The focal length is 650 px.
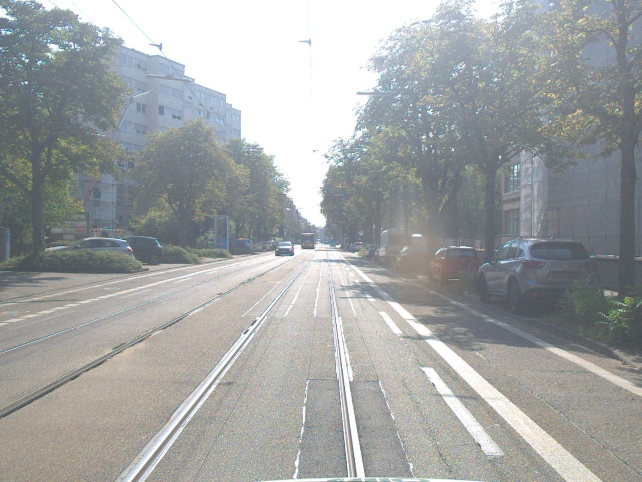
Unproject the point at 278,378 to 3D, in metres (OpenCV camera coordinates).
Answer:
(-0.47, 1.44, 7.20)

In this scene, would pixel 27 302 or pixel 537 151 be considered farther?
pixel 537 151

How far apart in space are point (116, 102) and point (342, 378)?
2599cm

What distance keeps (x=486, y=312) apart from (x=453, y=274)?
32.4 ft

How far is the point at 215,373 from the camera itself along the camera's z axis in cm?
738

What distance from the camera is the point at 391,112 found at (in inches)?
1198

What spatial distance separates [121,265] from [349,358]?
22.1 metres

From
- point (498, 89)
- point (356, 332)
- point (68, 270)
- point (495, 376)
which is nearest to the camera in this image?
point (495, 376)

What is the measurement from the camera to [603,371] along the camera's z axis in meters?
8.01

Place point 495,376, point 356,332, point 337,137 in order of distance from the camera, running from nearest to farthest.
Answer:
point 495,376, point 356,332, point 337,137

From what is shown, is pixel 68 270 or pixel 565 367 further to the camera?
pixel 68 270

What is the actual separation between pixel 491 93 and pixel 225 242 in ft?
172

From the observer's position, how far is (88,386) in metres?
6.63

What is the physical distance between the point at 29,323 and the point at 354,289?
1033cm

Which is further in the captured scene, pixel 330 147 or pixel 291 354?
pixel 330 147

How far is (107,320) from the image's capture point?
39.4 feet

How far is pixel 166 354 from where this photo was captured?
8531 millimetres

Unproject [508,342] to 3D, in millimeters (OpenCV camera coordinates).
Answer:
(2944, 1518, 10050)

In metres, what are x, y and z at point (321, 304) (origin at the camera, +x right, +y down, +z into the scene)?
(0.01, 1.43, 15.42)

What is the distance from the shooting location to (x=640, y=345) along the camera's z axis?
9380 millimetres

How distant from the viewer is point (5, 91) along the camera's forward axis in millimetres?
27219

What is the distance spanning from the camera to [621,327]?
9.89 meters

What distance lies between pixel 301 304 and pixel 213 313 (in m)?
2.59
